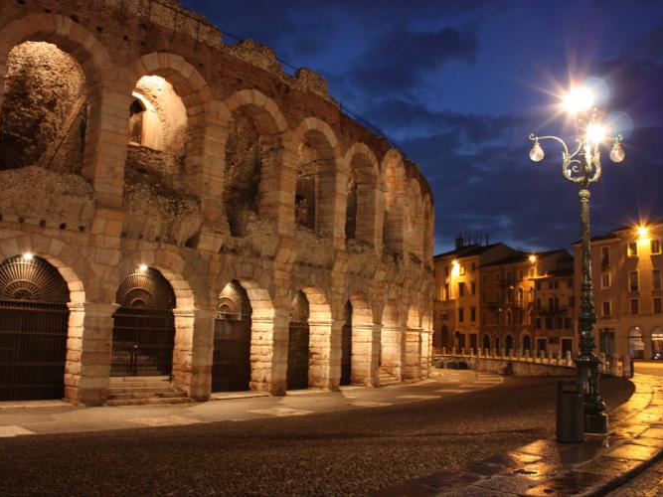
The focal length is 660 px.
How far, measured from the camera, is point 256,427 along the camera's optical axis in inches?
494

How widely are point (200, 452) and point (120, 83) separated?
10332mm

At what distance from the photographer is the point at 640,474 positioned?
28.7 feet

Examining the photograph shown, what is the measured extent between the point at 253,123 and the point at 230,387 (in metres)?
8.51

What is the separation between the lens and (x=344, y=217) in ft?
75.7

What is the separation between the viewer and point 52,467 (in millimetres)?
8081

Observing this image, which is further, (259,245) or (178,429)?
(259,245)

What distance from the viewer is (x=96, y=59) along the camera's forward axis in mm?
15850

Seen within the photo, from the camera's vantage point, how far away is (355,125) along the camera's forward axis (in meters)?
24.0

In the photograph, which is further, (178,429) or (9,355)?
(9,355)

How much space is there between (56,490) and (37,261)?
10.2 m

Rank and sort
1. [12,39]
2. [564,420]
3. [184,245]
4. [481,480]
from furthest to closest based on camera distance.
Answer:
[184,245]
[12,39]
[564,420]
[481,480]

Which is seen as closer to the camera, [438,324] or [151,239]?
[151,239]

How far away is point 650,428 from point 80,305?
1249 centimetres

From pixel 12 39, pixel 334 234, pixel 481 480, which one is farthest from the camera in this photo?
pixel 334 234

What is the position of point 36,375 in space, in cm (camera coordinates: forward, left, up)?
(1599, 719, -309)

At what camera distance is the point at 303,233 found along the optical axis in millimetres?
21115

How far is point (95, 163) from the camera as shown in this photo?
1579 cm

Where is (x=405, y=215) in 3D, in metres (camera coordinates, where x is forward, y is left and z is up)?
(27.89, -3.10, 1.41)

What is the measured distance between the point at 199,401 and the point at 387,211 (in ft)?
44.2

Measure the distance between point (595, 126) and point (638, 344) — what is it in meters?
49.8

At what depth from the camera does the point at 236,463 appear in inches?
338

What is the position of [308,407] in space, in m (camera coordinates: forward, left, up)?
(17.13, 0.60, -4.12)
